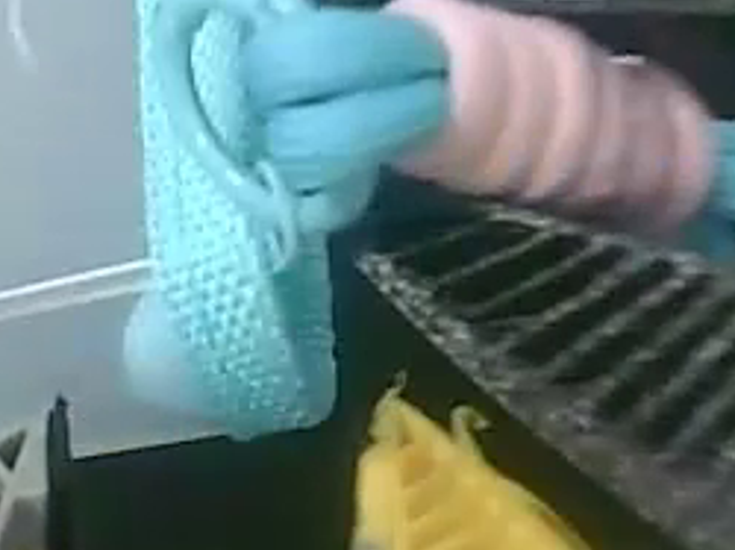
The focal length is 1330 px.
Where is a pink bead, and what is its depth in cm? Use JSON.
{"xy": [568, 130], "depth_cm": 11.4}
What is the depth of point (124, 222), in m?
0.185
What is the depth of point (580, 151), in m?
0.115
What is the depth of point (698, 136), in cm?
12.1
